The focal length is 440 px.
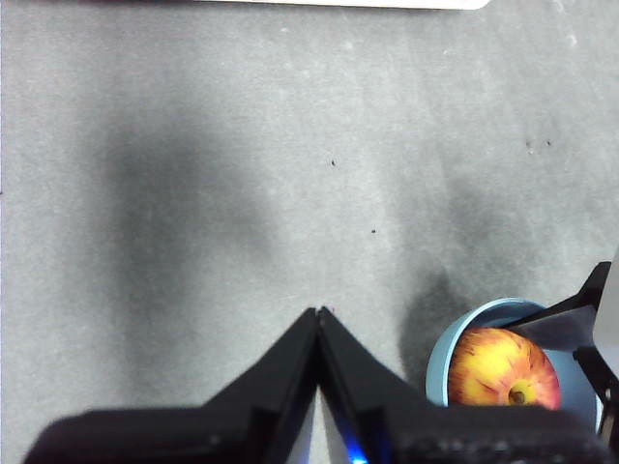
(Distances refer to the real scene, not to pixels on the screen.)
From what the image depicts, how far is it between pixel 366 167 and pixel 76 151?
20.4 cm

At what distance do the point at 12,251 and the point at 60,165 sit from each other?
0.198ft

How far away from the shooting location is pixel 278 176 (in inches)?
12.74

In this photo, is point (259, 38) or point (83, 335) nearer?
point (83, 335)

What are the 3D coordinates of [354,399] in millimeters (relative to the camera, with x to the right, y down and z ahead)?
(7, 30, 79)

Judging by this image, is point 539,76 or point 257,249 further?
point 539,76

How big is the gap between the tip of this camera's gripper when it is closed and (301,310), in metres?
0.184

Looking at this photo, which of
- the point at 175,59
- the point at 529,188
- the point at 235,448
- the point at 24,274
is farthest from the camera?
the point at 529,188

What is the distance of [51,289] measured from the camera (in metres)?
0.263

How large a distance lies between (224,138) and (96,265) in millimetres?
121

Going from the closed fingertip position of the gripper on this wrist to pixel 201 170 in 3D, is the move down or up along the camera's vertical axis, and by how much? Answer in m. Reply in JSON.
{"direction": "up", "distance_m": 0.073}

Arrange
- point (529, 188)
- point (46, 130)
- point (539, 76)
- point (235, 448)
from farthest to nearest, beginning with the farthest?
point (539, 76), point (529, 188), point (46, 130), point (235, 448)

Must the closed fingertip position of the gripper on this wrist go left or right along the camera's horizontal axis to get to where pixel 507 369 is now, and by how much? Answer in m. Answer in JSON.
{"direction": "right", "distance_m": 0.114}

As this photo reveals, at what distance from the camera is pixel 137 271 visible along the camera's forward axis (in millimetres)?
280

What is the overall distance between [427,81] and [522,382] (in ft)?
0.834

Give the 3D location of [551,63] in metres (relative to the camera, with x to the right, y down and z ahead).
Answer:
(0.232, -0.168, 0.436)

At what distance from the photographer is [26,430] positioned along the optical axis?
24.3cm

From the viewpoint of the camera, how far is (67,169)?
283 mm

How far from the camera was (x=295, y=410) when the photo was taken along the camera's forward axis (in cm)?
8.8

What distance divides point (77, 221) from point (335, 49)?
0.778 feet

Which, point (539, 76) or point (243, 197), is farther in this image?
point (539, 76)

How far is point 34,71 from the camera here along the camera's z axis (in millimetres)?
292

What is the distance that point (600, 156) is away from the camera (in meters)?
0.425

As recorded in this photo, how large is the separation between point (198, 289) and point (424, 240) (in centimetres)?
17.5

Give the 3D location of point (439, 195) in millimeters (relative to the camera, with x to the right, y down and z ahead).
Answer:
(101, -30, 361)

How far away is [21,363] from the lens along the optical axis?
250 millimetres

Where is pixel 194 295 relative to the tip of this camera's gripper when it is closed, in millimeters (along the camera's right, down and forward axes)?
(-80, 11, 163)
